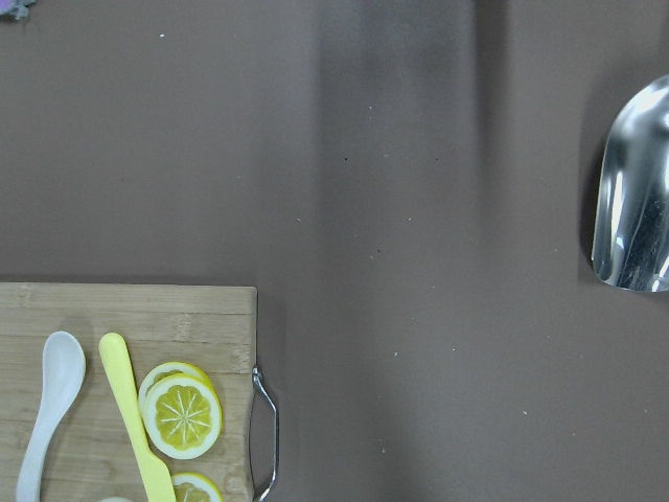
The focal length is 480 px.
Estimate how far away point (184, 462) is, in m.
0.364
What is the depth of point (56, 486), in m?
0.379
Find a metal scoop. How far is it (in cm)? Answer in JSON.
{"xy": [630, 245], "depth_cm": 33.5}
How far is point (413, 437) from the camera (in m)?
0.366
